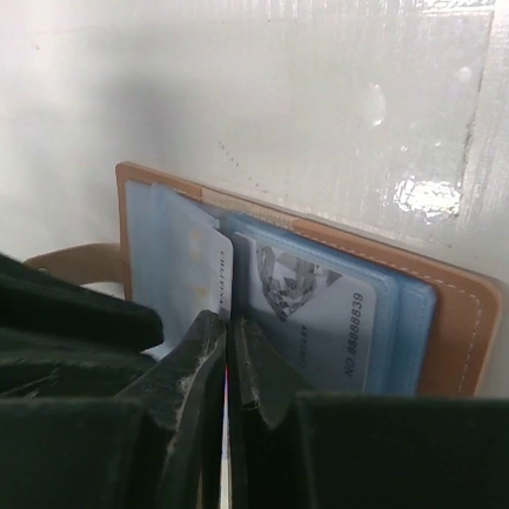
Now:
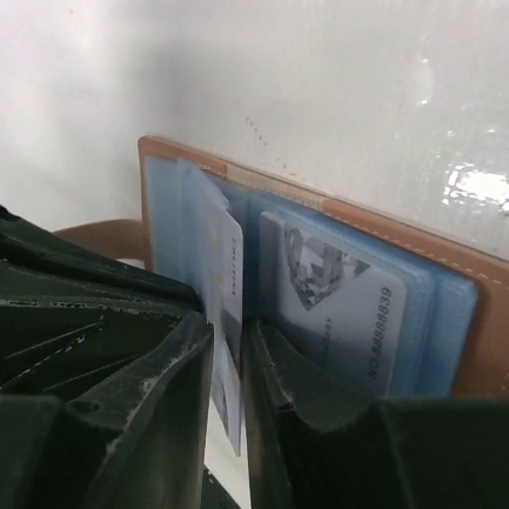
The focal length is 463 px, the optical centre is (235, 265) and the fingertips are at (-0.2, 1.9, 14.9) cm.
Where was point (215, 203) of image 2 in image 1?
[198, 221]
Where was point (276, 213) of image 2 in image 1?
[248, 233]
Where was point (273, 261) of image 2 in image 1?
[246, 277]
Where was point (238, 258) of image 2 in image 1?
[227, 268]
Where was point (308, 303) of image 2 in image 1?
[283, 314]
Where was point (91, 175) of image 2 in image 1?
[62, 202]
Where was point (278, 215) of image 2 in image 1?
[249, 235]
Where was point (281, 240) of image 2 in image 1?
[253, 257]
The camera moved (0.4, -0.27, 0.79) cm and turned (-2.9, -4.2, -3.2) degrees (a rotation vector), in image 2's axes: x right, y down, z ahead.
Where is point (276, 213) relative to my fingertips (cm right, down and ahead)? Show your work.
Match in image 1: (248, 233)
Lens distortion: small
With the camera's turn undone = (248, 233) rotated by (2.9, 4.2, 3.2) degrees = (285, 211)
Disparity in x = 285 - 276 = 9 px, too small to triangulate
Estimated depth ≈ 13.3 cm
Right of the camera = (x - centre x) × depth / focal length = (276 - 235) × 13.3 / 463 = 1.2 cm
Down from the camera = (y - centre y) × depth / focal length = (213 - 265) × 13.3 / 463 = -1.5 cm
Offset = (right, down, depth) - fingertips = (1.2, -1.5, 13.3) - (-0.2, 1.9, 14.9) = (1.4, -3.4, -1.6) cm
Between the fingers? no
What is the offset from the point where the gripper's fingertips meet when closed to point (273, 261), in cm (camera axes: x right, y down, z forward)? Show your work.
Match in image 1: (246, 277)
Lens distortion: small
With the camera's turn undone = (246, 277) rotated by (2.9, 4.2, 3.2) degrees = (280, 255)
Disparity in x = 280 - 273 = 7 px, too small to triangulate
Estimated depth ≈ 13.8 cm
Right of the camera = (x - centre x) × depth / focal length = (273 - 235) × 13.8 / 463 = 1.1 cm
Down from the camera = (y - centre y) × depth / focal length = (261 - 265) × 13.8 / 463 = -0.1 cm
Offset = (right, down, depth) - fingertips = (1.1, -0.1, 13.8) - (-0.2, 1.9, 14.9) = (1.3, -2.0, -1.1) cm
Between the fingers? no
